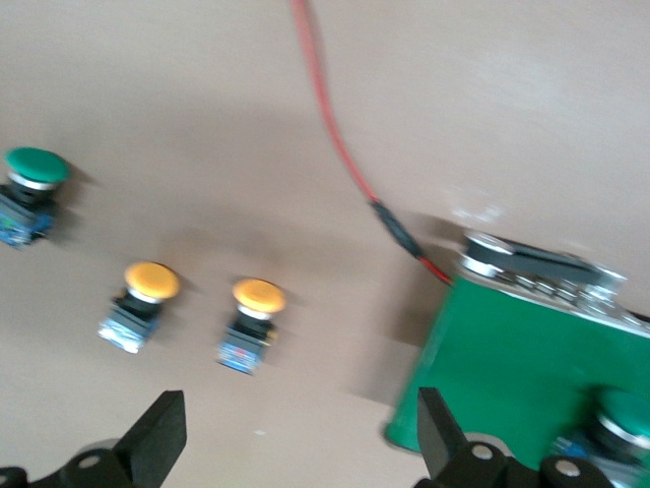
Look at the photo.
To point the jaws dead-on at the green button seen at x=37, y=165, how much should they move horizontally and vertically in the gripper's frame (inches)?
It's 8.4 in to the left and 4.5 in up.
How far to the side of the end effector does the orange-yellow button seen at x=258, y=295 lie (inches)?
It's 1.8 in to the left.
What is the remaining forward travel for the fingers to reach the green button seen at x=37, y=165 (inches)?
Still 5.7 in.
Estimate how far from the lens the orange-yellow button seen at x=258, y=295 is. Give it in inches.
12.7 in from the camera.
